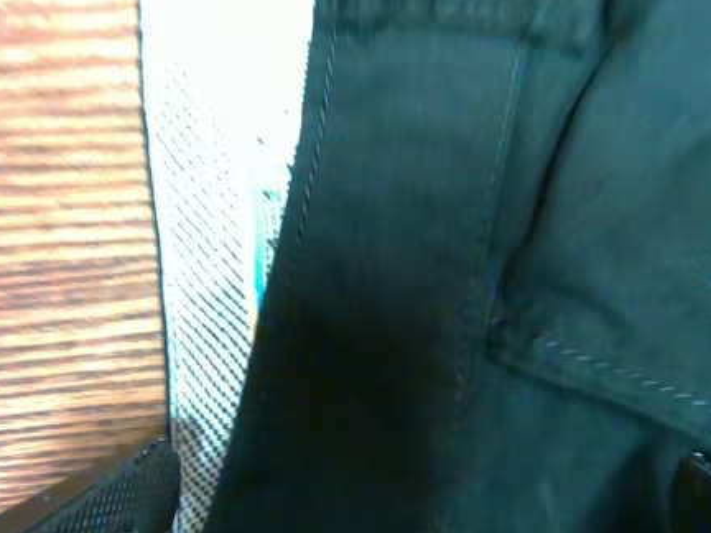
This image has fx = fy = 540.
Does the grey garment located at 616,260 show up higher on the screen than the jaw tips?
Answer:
Yes.
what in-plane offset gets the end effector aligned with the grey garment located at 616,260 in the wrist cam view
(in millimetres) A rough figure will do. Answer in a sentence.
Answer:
Aligning the claw with the grey garment located at 616,260 in the gripper's frame takes 39 mm to the right and 27 mm up.
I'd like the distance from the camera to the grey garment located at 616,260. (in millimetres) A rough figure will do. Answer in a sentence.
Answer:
The estimated depth of the grey garment located at 616,260 from the camera is 111 mm.
